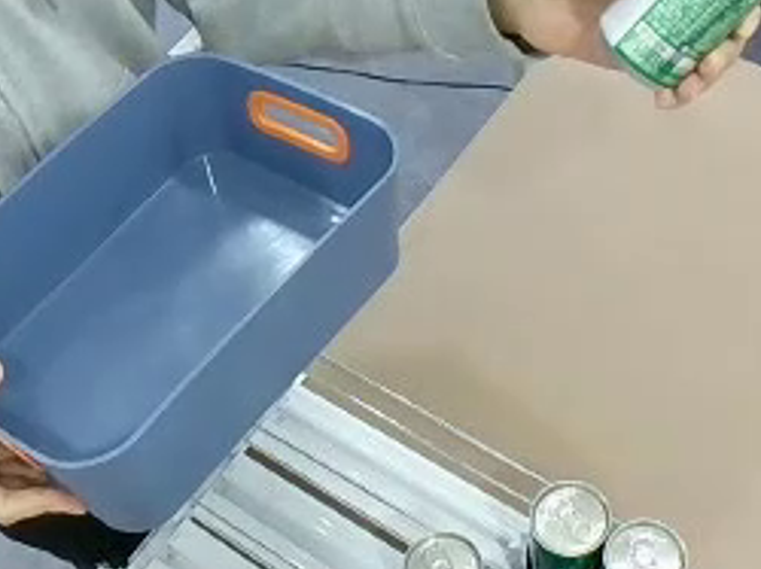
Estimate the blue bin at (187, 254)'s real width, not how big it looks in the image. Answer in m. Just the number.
0.289
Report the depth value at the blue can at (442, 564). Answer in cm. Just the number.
67.9
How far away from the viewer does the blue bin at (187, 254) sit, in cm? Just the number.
73.0
